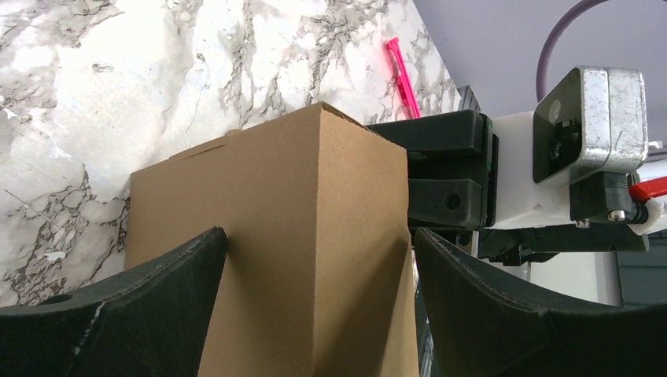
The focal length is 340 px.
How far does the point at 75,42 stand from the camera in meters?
0.223

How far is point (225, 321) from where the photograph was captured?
14.6 cm

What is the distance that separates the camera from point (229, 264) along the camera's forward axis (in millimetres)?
149

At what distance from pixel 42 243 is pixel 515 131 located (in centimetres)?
27.3

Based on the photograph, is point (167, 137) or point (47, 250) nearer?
point (47, 250)

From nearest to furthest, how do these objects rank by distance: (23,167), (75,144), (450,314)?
(450,314)
(23,167)
(75,144)

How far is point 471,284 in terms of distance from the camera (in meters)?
0.090

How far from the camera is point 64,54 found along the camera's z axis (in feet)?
0.715

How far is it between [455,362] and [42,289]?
8.99 inches

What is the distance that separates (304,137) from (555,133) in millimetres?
108

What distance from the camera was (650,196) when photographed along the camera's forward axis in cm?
12.7

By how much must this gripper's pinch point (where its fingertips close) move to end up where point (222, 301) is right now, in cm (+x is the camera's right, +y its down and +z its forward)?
(-4.3, 2.9, 0.0)

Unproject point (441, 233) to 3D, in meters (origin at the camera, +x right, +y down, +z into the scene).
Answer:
(0.053, 0.021, 0.172)

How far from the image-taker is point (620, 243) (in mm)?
187

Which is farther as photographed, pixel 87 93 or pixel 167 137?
pixel 167 137

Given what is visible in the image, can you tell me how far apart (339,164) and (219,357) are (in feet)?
0.322

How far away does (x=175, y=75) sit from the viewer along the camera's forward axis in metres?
0.272

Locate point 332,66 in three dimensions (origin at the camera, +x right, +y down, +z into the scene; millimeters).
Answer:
(-6, -158, 426)

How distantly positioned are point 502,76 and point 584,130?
0.702 meters

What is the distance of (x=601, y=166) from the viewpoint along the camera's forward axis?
0.126 metres

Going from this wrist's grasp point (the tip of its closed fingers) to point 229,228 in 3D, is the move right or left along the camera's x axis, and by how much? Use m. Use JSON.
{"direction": "left", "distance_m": 0.040}

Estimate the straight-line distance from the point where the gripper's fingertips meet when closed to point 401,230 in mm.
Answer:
37

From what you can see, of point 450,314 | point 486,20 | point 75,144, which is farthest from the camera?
point 486,20

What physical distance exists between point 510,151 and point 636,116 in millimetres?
52

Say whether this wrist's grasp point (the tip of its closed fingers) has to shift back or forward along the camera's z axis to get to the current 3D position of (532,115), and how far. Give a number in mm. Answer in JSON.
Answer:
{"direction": "forward", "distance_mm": 20}

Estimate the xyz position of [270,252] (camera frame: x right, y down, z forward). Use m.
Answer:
(-0.025, 0.023, 0.131)

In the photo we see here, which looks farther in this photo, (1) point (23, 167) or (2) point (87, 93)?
(2) point (87, 93)
